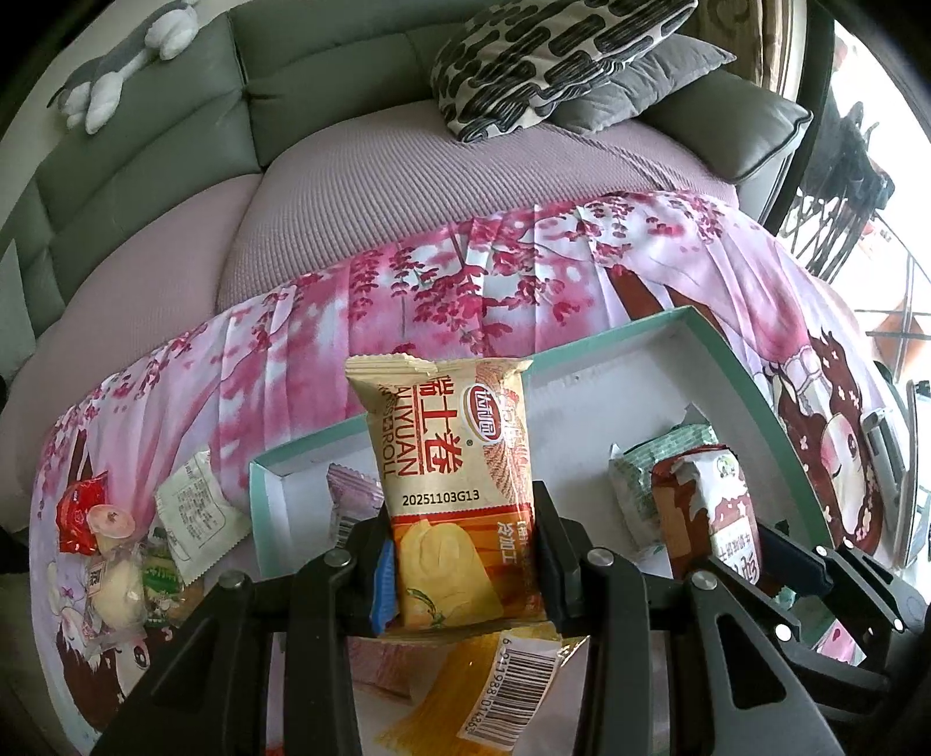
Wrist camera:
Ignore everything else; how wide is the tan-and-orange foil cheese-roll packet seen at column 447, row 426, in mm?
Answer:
About 42 millimetres, judging by the image.
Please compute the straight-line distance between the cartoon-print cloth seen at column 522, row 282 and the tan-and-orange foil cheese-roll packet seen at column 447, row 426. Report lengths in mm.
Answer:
The distance is about 188 millimetres.
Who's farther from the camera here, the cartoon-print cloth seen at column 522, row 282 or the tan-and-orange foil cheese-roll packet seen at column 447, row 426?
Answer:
The more distant is the cartoon-print cloth.
